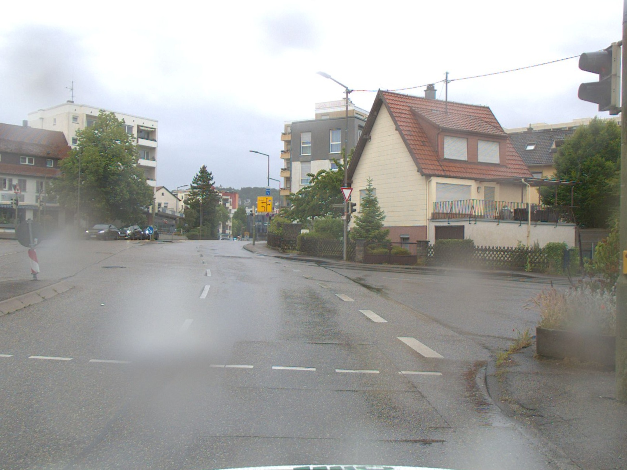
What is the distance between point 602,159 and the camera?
39.1 metres

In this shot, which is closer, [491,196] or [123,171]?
[491,196]

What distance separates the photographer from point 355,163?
38.3 metres

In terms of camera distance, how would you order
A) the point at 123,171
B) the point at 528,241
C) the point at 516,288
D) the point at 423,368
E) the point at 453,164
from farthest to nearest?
the point at 123,171 > the point at 453,164 > the point at 528,241 > the point at 516,288 > the point at 423,368

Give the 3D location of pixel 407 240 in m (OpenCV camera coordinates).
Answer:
(5.14, 0.30, 34.59)

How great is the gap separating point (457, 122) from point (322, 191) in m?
10.6

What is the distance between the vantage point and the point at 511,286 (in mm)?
18278

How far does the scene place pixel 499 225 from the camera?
101 ft

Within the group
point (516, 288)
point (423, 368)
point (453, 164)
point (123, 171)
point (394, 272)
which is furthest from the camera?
point (123, 171)

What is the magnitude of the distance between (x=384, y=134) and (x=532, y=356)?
2957cm

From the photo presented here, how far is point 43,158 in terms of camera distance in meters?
76.8

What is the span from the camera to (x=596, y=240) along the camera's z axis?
41.0m

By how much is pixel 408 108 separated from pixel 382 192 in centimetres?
475

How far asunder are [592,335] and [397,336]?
3183mm

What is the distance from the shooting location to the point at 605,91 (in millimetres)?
5719

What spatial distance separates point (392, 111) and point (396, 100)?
3.73 ft

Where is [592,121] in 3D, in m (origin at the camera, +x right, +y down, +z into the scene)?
(18.07, -7.02, 41.03)

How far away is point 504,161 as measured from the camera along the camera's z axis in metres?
36.1

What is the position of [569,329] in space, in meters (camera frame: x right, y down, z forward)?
(2.90, 1.02, 7.18)

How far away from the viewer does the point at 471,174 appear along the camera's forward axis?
34002mm

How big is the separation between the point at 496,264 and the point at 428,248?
10.1 feet

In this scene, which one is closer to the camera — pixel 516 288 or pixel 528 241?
pixel 516 288

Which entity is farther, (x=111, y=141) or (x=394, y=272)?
(x=111, y=141)
